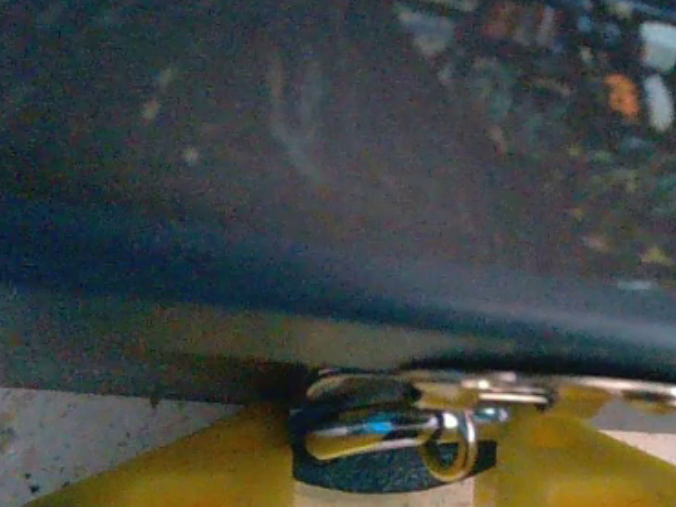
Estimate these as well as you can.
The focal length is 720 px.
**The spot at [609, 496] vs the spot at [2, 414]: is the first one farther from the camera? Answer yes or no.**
no

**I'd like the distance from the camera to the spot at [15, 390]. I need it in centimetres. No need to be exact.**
Depth: 10 cm.

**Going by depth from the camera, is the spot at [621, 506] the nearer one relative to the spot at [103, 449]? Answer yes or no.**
yes

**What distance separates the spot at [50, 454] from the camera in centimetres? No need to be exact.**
Approximately 9 cm.

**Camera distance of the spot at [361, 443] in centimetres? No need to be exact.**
Close to 9 cm.

